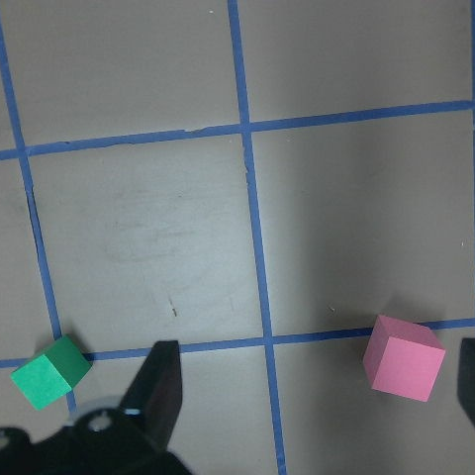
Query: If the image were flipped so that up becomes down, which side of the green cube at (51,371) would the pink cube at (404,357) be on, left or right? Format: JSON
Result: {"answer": "right"}
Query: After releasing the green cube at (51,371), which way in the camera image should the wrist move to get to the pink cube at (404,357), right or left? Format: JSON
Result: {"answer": "right"}
